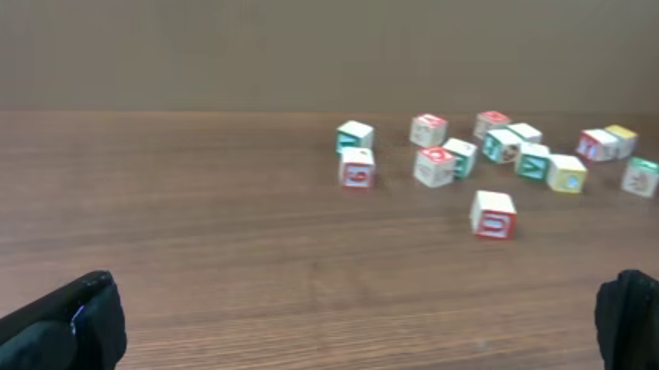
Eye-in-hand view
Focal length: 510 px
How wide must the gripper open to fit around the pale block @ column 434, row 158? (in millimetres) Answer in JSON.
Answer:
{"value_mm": 42}
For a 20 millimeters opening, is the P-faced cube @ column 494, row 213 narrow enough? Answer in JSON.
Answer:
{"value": false}
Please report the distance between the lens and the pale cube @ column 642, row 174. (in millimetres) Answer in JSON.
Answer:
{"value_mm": 547}
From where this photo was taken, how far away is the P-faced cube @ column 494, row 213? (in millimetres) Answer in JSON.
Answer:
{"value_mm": 442}
